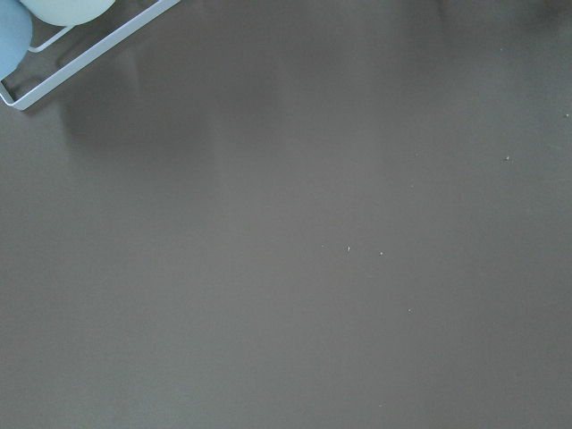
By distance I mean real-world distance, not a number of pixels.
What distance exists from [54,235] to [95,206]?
0.042 meters

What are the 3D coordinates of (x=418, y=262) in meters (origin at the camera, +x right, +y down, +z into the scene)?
(0.109, 0.037, 0.341)

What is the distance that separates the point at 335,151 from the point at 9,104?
26.7 cm

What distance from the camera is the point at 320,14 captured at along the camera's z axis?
0.347 metres

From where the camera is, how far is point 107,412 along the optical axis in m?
0.342

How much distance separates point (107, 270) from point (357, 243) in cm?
20.8

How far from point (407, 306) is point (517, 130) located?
171 mm

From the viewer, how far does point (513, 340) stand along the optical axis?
339 millimetres

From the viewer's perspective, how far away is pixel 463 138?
13.50 inches

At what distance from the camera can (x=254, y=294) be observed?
1.125 feet

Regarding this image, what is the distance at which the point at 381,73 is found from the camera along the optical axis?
13.59 inches

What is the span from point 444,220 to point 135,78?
282 millimetres

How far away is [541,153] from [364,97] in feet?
0.501

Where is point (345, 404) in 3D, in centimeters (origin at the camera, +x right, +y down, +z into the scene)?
(4.8, 15.4, 34.0)

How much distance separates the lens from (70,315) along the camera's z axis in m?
0.344

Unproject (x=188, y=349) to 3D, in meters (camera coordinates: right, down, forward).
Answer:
(-0.081, 0.109, 0.343)

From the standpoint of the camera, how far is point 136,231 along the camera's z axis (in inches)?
13.57

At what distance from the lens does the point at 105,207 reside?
0.345 metres
